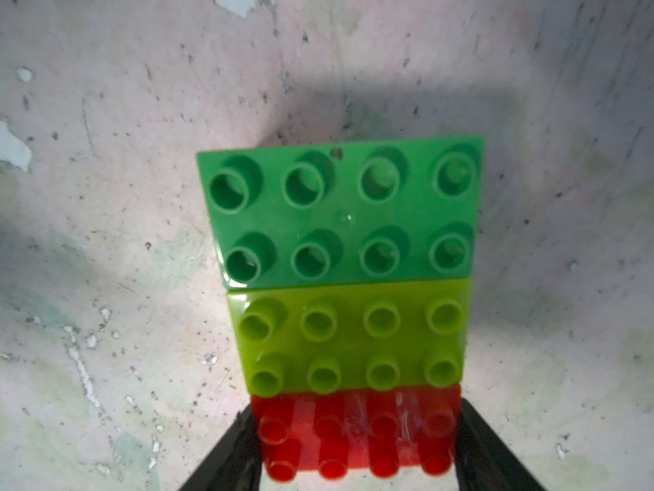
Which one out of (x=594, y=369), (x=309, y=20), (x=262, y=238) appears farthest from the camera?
(x=594, y=369)

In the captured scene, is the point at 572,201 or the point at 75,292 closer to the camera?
the point at 572,201

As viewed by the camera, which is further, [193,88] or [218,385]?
[218,385]

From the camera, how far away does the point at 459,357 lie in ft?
0.23

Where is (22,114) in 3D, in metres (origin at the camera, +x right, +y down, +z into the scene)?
(-0.103, -0.041, 0.104)

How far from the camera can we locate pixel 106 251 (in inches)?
4.56

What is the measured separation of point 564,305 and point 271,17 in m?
0.15

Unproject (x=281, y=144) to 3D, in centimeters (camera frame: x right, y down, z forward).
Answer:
(-1.5, -3.3, 9.9)

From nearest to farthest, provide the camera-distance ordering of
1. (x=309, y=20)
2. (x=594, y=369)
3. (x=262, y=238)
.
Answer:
(x=262, y=238)
(x=309, y=20)
(x=594, y=369)

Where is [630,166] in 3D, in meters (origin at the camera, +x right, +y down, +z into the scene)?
(0.109, -0.027, 0.090)

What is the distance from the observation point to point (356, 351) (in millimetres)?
73

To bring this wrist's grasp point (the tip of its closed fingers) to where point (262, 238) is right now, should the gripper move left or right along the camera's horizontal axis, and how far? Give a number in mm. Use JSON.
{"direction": "left", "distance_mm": 24}

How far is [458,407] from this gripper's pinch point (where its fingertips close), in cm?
3.5

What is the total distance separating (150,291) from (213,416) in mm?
64

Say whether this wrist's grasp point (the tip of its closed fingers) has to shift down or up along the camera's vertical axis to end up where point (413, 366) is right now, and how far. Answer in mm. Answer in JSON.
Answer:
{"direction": "up", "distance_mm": 22}

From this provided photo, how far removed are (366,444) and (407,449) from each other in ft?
0.04

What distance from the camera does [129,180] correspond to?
0.352ft

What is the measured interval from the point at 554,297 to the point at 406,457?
3.31 inches

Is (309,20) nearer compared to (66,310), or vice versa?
(309,20)

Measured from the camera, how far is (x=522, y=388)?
119mm

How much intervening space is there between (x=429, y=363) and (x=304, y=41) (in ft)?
0.32

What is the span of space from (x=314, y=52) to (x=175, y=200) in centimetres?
6.9

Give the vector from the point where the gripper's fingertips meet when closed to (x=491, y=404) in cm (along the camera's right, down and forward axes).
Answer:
(6.9, 1.7, 2.9)

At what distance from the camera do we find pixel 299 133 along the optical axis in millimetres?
98

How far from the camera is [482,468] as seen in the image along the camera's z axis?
66 millimetres

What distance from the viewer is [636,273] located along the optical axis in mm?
100

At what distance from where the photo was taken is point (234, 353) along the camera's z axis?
0.12m
